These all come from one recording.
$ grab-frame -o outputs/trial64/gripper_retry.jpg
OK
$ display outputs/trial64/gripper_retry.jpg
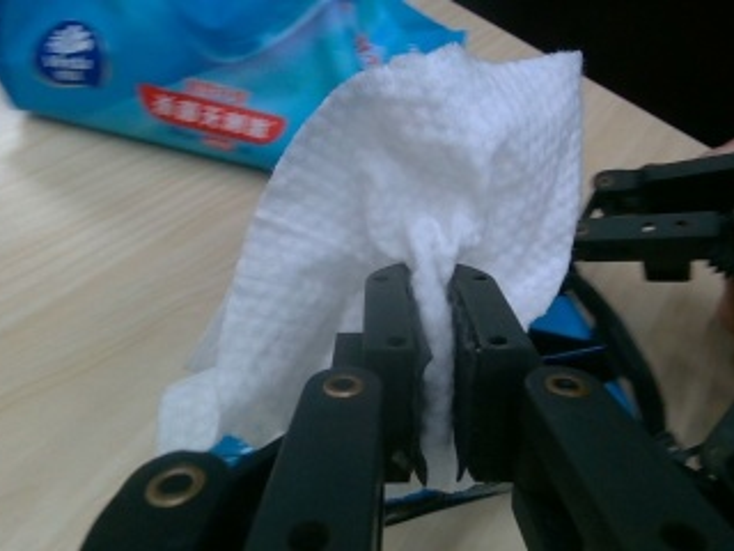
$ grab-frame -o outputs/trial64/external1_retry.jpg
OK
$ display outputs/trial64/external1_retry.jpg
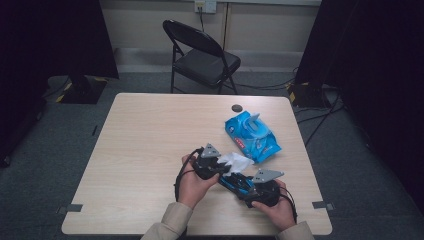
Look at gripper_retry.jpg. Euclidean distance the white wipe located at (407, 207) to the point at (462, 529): 11.5 cm
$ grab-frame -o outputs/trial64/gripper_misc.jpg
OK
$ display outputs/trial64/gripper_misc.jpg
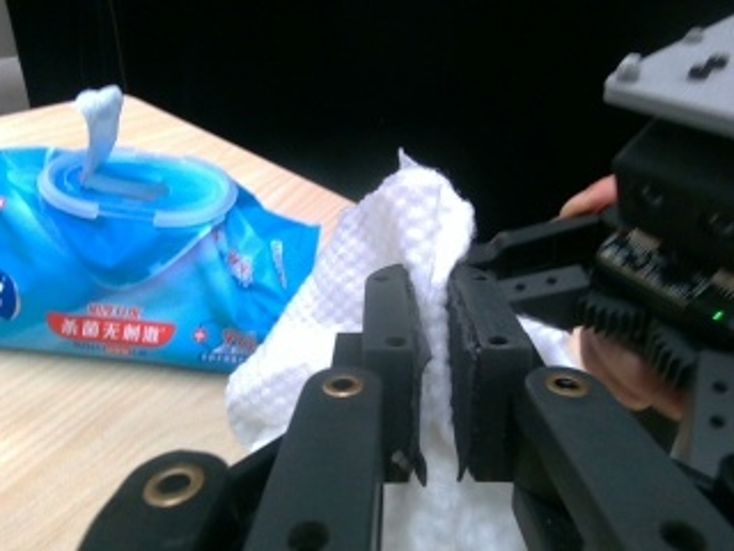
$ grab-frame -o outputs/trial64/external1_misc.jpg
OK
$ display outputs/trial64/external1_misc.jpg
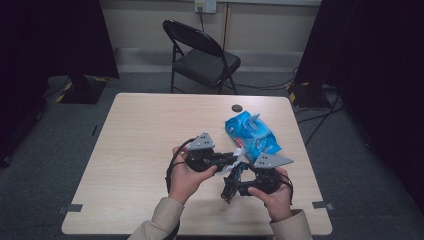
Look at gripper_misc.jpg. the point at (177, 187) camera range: 29.4 cm
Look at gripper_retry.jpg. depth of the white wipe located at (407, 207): 9.9 cm
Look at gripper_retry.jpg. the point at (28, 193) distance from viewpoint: 20.6 cm
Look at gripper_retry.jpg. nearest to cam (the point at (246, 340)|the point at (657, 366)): the point at (246, 340)
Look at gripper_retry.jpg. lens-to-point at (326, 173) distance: 10.2 cm
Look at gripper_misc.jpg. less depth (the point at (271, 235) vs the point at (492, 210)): the point at (271, 235)
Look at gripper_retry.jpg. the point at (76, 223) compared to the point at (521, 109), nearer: the point at (521, 109)
